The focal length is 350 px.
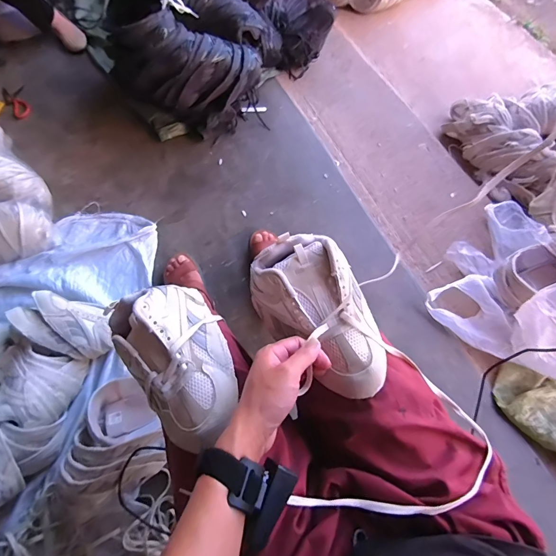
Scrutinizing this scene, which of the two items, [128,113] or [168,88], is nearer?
[168,88]

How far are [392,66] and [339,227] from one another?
76.8cm

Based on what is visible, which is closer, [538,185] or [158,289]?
[158,289]

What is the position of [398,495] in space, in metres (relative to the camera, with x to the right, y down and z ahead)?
(0.128, 0.231, 0.394)

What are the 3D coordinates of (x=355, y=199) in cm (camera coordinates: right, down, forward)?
(23.4, -24.0, 106.5)

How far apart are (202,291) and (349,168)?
0.64 meters

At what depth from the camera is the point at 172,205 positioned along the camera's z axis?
3.399ft

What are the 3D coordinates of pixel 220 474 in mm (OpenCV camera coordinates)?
(-49, 167, 304)

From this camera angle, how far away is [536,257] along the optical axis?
90.4 centimetres

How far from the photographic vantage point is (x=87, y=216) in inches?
38.74

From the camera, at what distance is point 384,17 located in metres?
1.47

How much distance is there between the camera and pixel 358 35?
1385 millimetres

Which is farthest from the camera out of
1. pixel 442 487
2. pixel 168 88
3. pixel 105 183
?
pixel 105 183

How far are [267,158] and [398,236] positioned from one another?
48.3 centimetres

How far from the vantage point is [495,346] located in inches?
35.21

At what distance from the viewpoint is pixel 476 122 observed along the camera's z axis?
3.766 feet

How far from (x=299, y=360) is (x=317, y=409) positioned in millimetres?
123

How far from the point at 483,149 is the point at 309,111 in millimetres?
586

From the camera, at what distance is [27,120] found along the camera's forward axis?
108.0 cm

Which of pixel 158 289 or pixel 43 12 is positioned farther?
pixel 43 12

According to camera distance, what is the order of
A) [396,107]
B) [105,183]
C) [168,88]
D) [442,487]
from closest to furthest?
[442,487] → [168,88] → [105,183] → [396,107]

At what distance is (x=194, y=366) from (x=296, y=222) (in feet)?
2.33

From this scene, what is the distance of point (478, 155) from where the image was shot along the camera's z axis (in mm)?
1147
